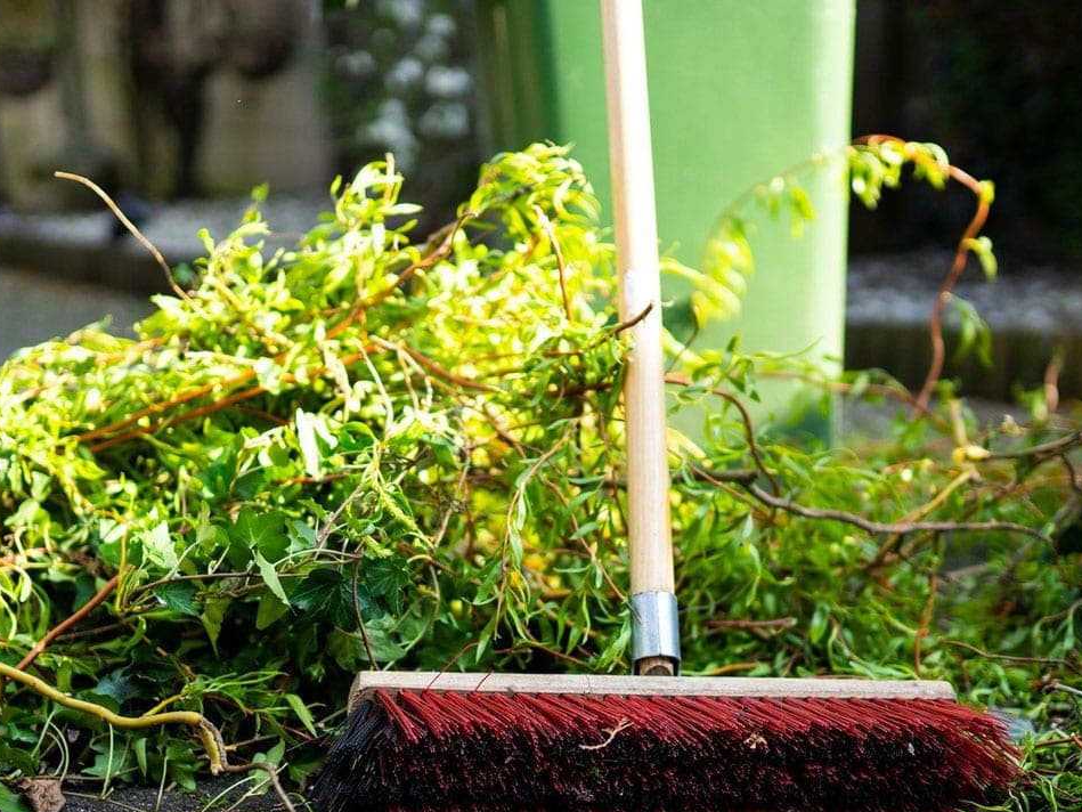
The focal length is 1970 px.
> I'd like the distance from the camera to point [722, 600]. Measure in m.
It's roughly 1.56 meters from the lens.
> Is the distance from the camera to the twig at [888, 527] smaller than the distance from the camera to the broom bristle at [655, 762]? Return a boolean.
False
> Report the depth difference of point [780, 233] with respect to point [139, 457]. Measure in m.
Around 0.30 meters deeper.
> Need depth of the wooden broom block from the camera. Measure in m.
Estimated at 1.33 meters.
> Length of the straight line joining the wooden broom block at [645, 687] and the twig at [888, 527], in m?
0.32 meters
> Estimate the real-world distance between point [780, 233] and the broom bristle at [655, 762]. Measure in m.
Straight line: 0.72 meters.
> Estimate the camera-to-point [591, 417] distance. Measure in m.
Close to 1.54 meters.
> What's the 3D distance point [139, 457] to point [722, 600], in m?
Close to 0.48 meters.
